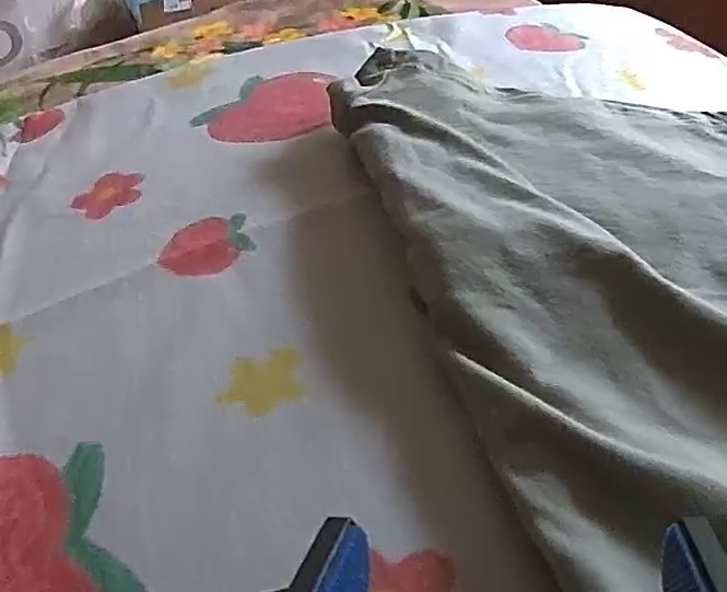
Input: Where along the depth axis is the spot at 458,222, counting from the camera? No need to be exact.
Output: Somewhere near 203 millimetres.
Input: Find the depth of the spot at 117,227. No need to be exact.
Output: Roughly 257 millimetres from the viewpoint.
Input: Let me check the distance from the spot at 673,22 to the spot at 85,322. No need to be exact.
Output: That's roughly 1606 millimetres.
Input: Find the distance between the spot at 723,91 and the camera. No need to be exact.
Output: Roughly 322 millimetres.
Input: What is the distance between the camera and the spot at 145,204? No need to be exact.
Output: Somewhere near 268 millimetres.
